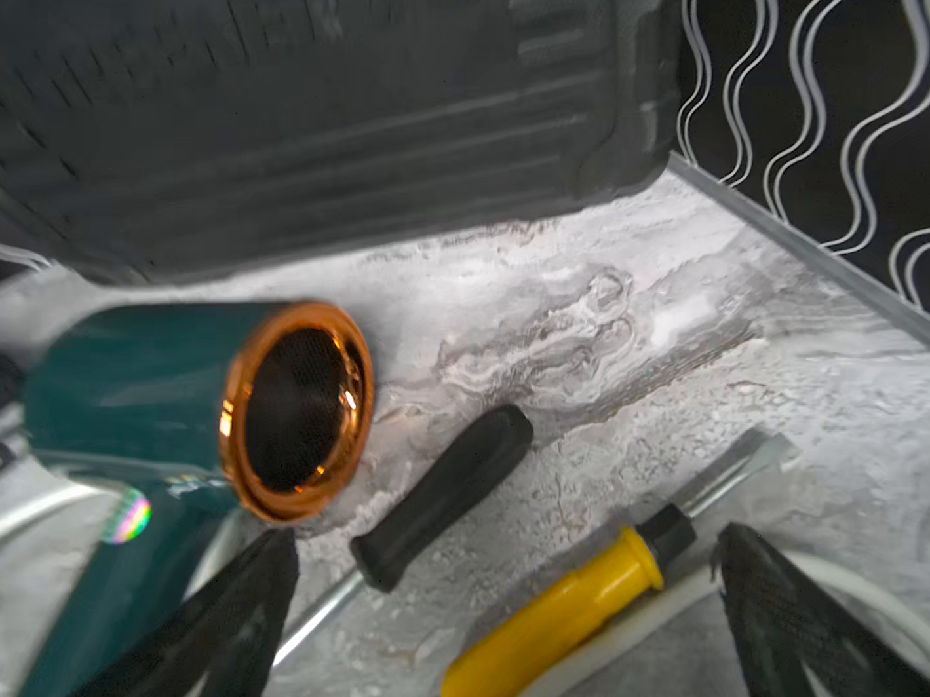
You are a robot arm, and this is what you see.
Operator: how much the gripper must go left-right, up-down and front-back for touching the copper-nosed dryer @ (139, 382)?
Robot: Looks like 5.0 inches to the left, 0.1 inches up and 2.2 inches forward.
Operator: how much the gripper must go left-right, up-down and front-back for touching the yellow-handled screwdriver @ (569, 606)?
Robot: Looks like 0.5 inches to the right, 1.8 inches down and 0.7 inches forward.
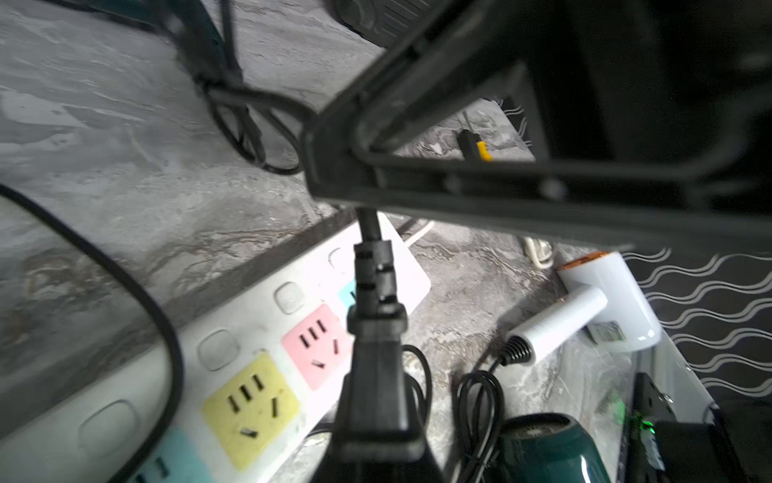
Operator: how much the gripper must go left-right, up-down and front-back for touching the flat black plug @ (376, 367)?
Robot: Looks like 0.0 inches to the left, 0.8 inches up and 0.4 inches back.
